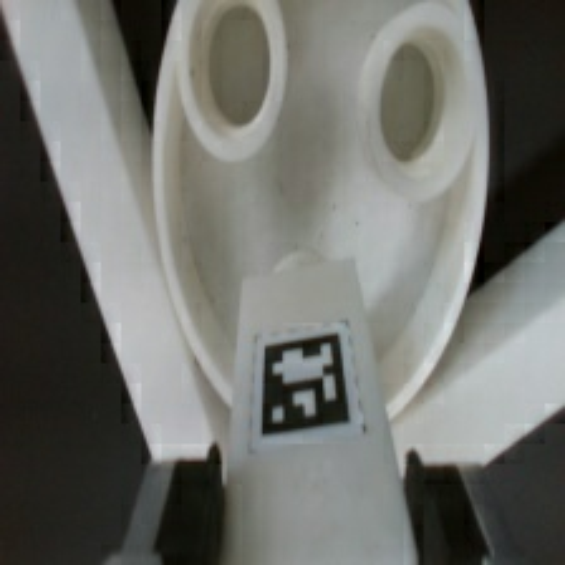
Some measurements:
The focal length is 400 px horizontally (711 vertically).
[request] Judging by depth only, is the point at (x=525, y=493) nearer to the viewer than the point at (x=129, y=369)? Answer yes or no.
[reply] No
[request] Judging by depth only, is the point at (x=165, y=117) nearer to the viewer than the point at (x=392, y=306)? Answer yes or no.
[reply] Yes
[request] Judging by depth only, is the point at (x=34, y=457) nearer to the viewer than the seat at (x=303, y=190)? Answer yes or no.
[reply] No
[request] Camera distance of the point at (x=61, y=336) in inches?
[reply] Roughly 6.4 inches from the viewpoint.
[request] camera to the point at (x=34, y=235) distance pls
Use inches.
[reply] I'd estimate 6.1 inches.
[request] Now find how far the point at (x=129, y=369) is from the seat at (x=303, y=190). Use inches.
[reply] 2.7 inches or so.
[request] Kindly provide the distance between the point at (x=525, y=493) and the point at (x=61, y=336). Use inches.
[reply] Roughly 7.7 inches in a straight line.
[request] how far away is the point at (x=34, y=457) from the point at (x=392, y=306)
Use inches.
[reply] I get 6.0 inches.
